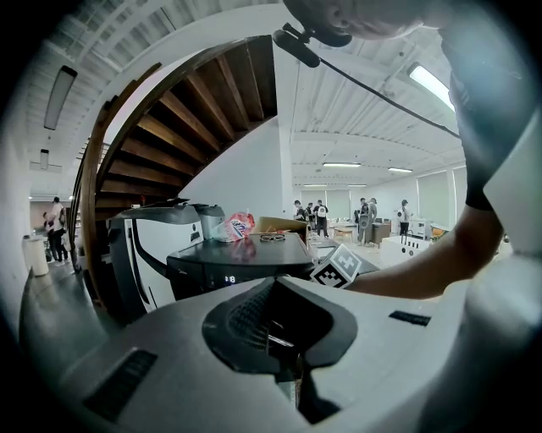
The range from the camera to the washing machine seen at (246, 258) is 1.5 feet.
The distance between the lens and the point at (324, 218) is 16.4 feet.
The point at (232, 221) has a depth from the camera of 2.5 feet.
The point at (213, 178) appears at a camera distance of 5.9 feet.
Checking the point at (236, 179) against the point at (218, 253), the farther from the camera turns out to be the point at (236, 179).
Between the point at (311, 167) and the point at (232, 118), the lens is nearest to the point at (232, 118).
